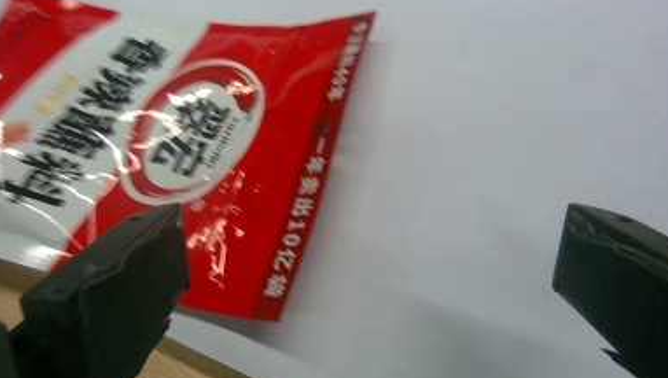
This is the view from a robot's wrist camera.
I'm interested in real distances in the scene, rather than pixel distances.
how far is it the point at x=347, y=193 to the point at x=306, y=79
about 6.3 centimeters

how far is it the point at x=153, y=55 to the point at x=186, y=182
about 9.0 centimeters

how far is it the point at x=221, y=144 to the point at x=667, y=354
about 16.8 centimeters

Depth-wise, which is further back, the point at x=186, y=182 or the point at x=153, y=55?
the point at x=153, y=55

Would the point at x=667, y=354 be farther from the viewpoint than the point at x=221, y=144? Write 1 for yes and 0 for no.
0

In this picture, how far from the camera is the point at x=347, y=193?
about 16.6 centimeters

